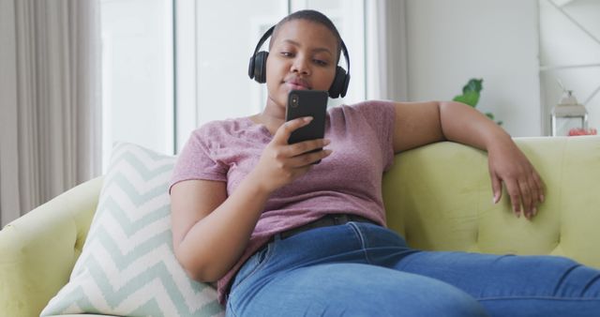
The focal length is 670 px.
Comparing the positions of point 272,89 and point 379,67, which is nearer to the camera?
point 272,89

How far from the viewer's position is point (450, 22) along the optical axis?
5.25 m

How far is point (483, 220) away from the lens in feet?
4.73

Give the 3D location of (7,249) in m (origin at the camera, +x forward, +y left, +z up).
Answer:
(1.25, 0.54, -0.17)

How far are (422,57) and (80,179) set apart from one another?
133 inches

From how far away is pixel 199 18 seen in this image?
4148mm

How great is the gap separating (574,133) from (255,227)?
3.08 meters

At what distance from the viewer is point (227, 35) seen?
15.4 ft

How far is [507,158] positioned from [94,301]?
86cm

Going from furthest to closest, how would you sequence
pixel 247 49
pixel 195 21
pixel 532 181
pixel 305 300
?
pixel 247 49 → pixel 195 21 → pixel 532 181 → pixel 305 300

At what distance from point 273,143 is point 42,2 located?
1.74m

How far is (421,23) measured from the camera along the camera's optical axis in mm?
5297

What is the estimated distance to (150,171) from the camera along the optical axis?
4.80ft

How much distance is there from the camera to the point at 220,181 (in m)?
1.29

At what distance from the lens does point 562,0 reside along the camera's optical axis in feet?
16.1

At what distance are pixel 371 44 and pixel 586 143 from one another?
366 centimetres

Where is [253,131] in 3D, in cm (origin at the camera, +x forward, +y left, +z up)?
(138, 10, 5)

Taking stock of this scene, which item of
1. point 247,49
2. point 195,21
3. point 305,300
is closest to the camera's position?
point 305,300

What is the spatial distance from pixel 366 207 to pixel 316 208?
4.4 inches

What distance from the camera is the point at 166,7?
3891 millimetres

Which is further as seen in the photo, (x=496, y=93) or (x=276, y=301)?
(x=496, y=93)

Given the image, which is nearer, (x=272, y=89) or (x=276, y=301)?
(x=276, y=301)

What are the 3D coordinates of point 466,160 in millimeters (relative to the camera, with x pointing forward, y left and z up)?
(1482, -366, -5)
